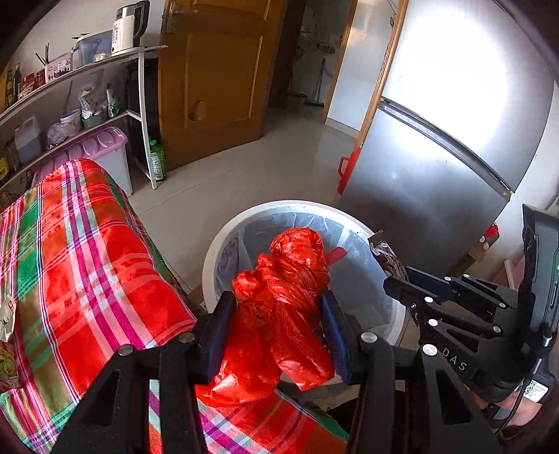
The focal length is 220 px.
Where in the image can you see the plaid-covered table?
(87,265)

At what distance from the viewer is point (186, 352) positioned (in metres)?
0.063

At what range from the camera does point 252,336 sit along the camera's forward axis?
3.58 inches

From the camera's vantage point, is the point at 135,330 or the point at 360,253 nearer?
the point at 135,330

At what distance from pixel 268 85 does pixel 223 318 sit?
61.00 inches

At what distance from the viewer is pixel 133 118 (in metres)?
0.792

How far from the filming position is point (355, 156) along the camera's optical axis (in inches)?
38.27

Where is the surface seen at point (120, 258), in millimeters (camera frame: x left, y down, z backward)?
(134, 16, -150)

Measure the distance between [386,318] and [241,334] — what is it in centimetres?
20.3

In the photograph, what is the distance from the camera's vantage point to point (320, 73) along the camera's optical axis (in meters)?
2.611

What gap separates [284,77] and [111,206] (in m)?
2.810

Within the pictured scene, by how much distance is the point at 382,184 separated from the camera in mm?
579

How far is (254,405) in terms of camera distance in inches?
4.05

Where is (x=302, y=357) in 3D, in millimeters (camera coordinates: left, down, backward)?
(-12, 53, -86)

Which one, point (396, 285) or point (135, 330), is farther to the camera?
point (396, 285)

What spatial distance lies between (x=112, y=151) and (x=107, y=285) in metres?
0.878

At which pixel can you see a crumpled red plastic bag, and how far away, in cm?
(283, 308), 9.9 cm

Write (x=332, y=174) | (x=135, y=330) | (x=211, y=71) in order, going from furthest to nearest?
(x=332, y=174) > (x=211, y=71) > (x=135, y=330)

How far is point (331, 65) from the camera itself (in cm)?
248.1
